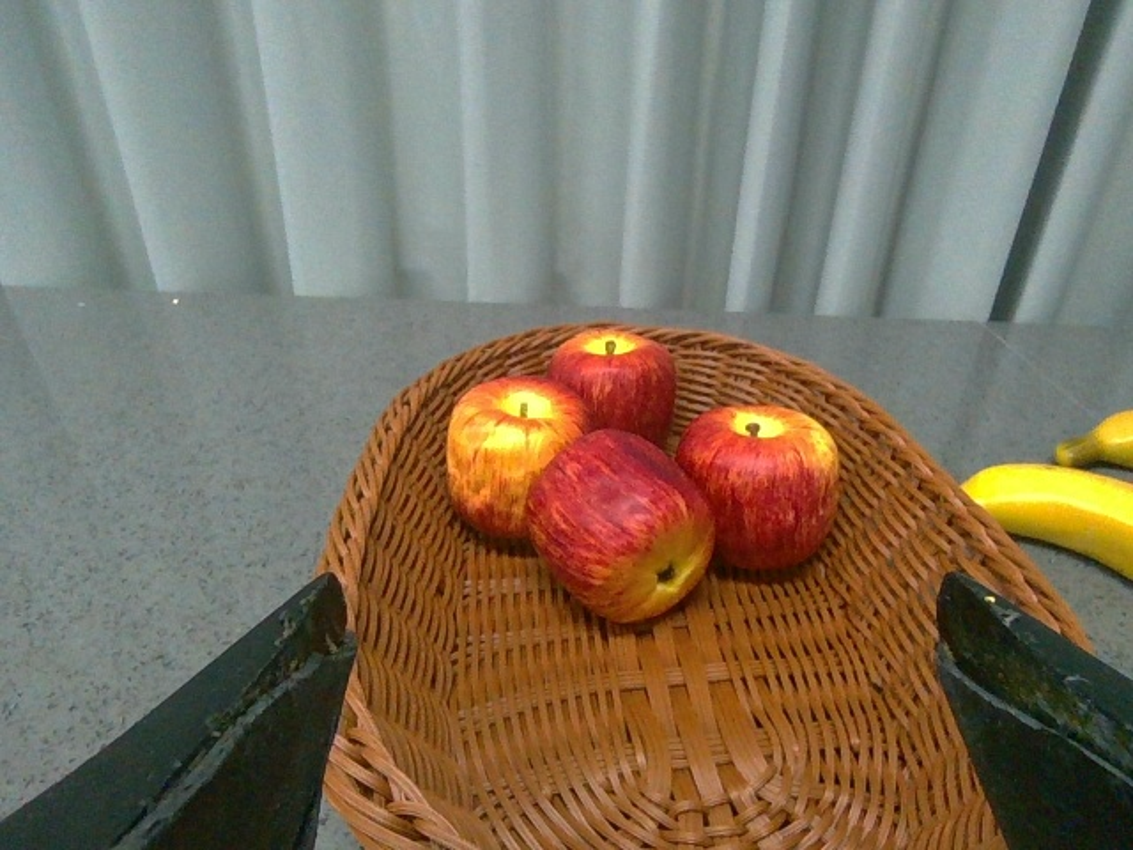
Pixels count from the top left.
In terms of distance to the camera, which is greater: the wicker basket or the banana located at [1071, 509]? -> the banana
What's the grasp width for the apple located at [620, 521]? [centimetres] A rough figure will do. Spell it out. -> seven centimetres
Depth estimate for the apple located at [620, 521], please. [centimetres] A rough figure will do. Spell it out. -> twenty-five centimetres
